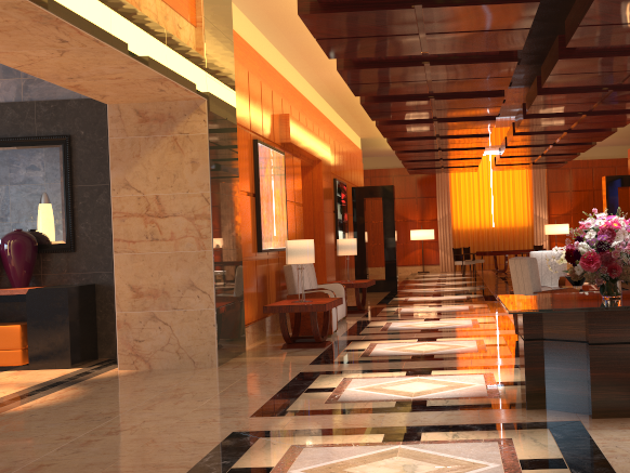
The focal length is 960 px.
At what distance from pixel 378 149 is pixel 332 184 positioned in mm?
11288

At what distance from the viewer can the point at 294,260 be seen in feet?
36.8

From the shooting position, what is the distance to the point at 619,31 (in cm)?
967

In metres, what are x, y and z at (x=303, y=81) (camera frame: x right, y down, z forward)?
(-0.19, -2.76, 17.23)

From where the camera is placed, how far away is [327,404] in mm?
7319

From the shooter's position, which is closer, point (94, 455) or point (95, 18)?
point (94, 455)

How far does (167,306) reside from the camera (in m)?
10.0

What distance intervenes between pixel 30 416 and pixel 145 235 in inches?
114

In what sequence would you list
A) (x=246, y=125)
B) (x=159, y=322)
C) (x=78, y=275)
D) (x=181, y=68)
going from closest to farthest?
(x=181, y=68) < (x=159, y=322) < (x=78, y=275) < (x=246, y=125)

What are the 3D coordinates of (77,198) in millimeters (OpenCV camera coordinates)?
(-2687, -431, 11245)

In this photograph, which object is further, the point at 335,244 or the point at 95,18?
the point at 335,244

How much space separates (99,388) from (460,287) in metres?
15.1

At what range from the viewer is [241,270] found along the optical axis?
11204 millimetres

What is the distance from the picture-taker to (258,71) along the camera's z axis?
1305cm

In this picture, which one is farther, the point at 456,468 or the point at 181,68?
the point at 181,68

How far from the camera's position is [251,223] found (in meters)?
12.1

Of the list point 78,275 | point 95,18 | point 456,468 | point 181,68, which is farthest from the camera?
point 78,275

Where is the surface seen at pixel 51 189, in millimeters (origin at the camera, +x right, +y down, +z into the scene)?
(-2979, -529, 11265)

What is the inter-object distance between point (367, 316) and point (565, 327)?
9.11 m

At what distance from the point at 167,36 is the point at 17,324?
3902mm

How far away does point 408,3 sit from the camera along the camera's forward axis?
8.52 m

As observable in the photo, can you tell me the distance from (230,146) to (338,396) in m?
4.11

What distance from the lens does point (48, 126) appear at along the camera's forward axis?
37.1 ft
